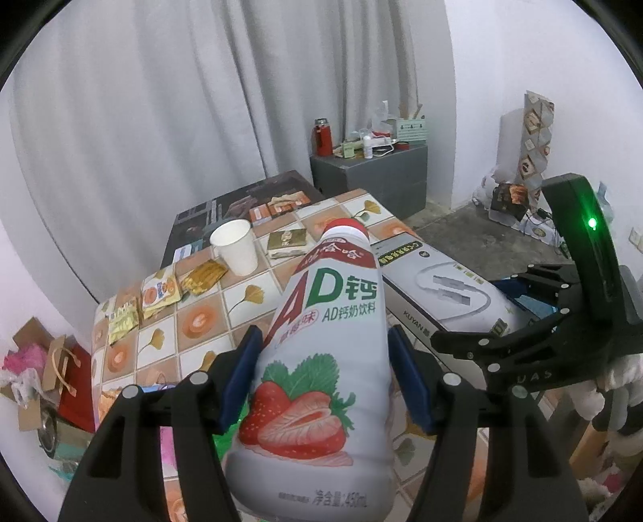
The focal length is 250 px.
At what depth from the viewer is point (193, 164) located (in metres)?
0.93

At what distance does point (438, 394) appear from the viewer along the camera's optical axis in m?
0.07

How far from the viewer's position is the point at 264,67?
742mm

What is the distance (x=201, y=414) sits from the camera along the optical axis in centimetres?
6.0

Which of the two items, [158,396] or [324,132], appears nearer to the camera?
[158,396]

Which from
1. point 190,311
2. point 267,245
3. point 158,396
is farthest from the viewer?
point 267,245

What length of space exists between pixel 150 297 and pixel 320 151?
1.02 meters

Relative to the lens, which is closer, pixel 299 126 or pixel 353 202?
pixel 353 202

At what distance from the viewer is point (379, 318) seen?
10.7cm

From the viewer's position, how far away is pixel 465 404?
0.200 feet

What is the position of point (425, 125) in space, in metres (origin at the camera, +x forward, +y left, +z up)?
(1.073, -0.556, 0.778)

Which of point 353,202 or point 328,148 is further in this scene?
point 328,148

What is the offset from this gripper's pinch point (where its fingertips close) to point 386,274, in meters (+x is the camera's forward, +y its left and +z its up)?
(0.077, -0.056, 0.032)

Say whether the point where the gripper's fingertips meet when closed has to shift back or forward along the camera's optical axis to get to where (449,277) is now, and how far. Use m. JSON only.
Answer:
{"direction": "forward", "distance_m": 0.067}

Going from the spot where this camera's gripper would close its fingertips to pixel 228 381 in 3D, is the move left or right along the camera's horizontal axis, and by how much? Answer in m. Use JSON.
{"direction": "left", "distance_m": 0.032}

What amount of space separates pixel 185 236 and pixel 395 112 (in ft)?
3.85

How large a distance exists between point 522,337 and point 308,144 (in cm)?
116.8

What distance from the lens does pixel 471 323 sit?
0.522 ft

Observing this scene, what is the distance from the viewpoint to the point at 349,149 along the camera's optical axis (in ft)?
3.42

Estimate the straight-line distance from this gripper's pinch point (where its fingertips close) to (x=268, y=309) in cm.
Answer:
25.4

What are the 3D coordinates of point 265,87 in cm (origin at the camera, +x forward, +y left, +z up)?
(81.1, 23.5, 77.2)

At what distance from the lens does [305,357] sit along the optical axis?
0.288 feet

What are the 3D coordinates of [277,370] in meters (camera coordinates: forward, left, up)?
(0.087, 0.017, -0.038)

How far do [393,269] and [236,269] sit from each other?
12.02 inches

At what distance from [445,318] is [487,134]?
1607 mm

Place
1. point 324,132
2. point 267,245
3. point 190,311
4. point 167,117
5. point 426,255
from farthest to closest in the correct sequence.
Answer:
1. point 324,132
2. point 167,117
3. point 267,245
4. point 190,311
5. point 426,255

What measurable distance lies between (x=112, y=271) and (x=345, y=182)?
4.046ft
